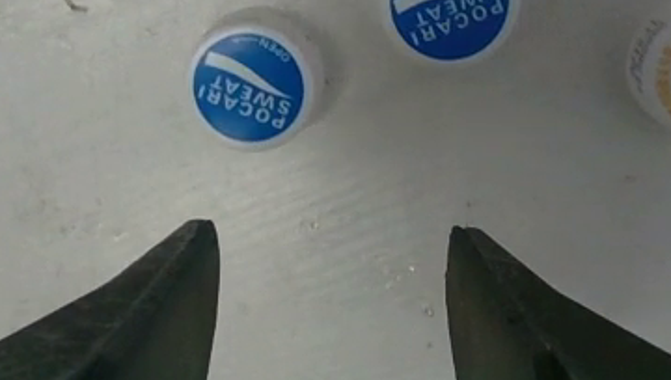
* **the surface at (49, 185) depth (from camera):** 20.3cm
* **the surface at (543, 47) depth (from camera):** 18.1cm
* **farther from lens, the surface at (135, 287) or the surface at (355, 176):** the surface at (355, 176)
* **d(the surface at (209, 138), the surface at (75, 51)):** 3.8cm
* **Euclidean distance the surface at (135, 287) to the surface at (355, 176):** 9.3cm
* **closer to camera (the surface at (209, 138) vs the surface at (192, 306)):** the surface at (192, 306)
